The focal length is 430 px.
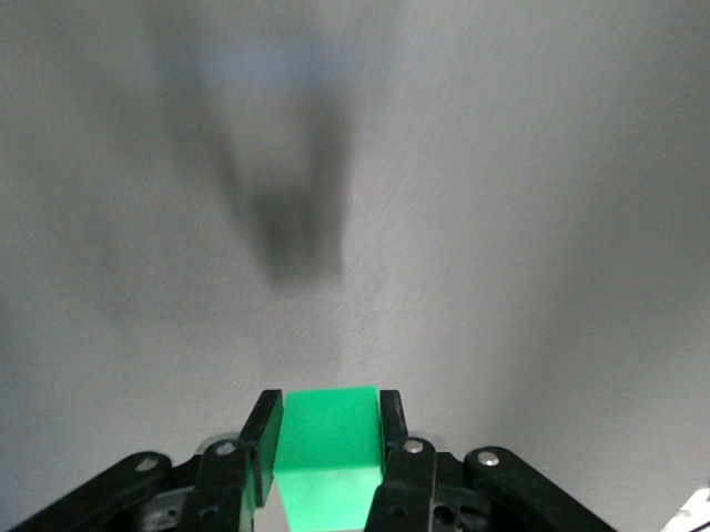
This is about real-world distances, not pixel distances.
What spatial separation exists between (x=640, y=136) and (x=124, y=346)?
26.6 cm

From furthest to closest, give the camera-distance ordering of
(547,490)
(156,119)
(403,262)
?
(403,262) → (156,119) → (547,490)

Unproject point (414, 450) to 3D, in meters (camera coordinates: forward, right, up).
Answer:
(0.115, 0.015, -0.048)

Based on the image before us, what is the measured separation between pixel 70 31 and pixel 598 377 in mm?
315

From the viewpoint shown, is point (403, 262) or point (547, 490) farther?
point (403, 262)

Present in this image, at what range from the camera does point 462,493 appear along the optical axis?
106mm

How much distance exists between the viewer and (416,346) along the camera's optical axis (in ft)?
0.79

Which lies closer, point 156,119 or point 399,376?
point 156,119

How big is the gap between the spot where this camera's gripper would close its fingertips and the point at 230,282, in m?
0.09

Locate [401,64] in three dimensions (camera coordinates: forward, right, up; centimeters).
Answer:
(16.1, 1.6, 7.8)

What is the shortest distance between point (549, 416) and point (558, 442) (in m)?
0.03

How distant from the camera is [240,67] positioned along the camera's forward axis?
0.515 feet

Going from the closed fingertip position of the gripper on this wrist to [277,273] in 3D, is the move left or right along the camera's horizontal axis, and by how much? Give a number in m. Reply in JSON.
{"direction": "left", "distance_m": 0.028}

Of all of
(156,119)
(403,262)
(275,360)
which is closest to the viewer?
(156,119)

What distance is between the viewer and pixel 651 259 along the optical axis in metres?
0.22

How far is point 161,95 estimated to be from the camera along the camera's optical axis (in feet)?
0.53

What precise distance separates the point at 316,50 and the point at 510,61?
7.4 cm

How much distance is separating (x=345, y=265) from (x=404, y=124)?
2.77 inches

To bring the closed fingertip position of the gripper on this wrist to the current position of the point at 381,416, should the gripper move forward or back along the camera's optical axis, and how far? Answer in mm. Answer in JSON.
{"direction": "back", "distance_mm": 21}

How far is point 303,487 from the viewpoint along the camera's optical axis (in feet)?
0.44

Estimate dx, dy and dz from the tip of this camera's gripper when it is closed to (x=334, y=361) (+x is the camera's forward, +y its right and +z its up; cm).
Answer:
(7.7, -0.3, 1.1)

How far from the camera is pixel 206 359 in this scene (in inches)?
9.17

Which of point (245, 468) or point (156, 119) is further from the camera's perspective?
point (156, 119)

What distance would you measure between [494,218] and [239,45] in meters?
0.13

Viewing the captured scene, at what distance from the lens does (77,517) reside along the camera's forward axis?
91 mm

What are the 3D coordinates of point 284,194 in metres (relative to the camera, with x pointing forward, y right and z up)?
(0.185, -0.032, 0.033)

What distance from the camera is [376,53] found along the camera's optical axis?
0.520ft
